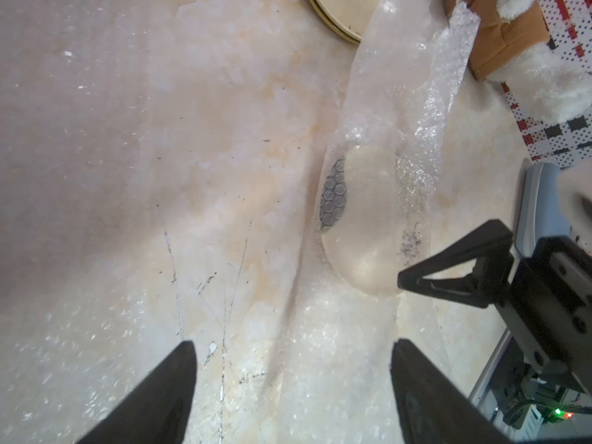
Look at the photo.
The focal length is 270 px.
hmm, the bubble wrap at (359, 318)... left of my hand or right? Right
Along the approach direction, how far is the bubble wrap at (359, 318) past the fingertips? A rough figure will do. About 13 centimetres
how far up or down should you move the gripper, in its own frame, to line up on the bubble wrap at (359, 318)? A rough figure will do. Down 13 centimetres
